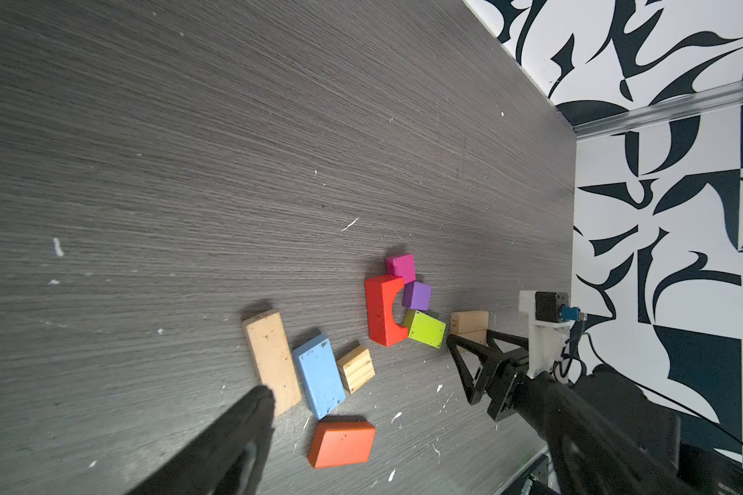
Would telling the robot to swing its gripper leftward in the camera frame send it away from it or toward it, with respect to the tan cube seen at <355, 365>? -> toward it
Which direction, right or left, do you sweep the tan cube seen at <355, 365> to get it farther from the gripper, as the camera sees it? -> left
